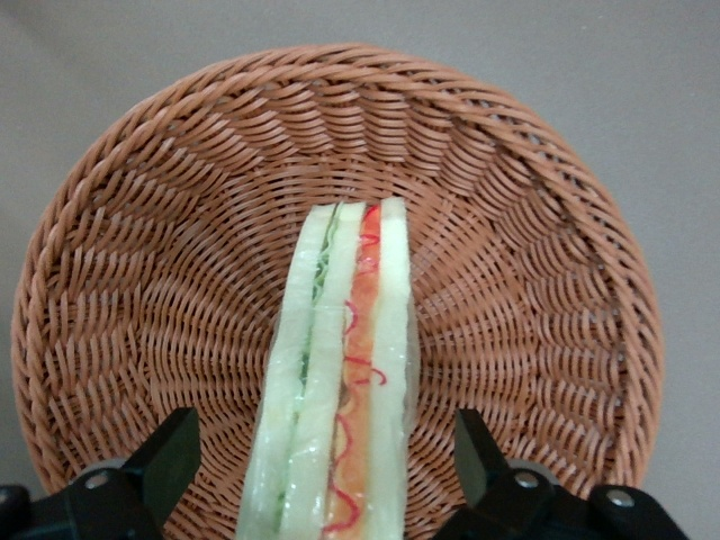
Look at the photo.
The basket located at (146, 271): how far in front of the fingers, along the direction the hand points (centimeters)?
8.1 cm.
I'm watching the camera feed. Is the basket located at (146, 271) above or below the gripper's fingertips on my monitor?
Above.
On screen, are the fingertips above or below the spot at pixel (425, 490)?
Above.
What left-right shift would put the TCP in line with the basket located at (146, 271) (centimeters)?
Left 10.5 cm.
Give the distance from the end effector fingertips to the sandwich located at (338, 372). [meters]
0.023 m.
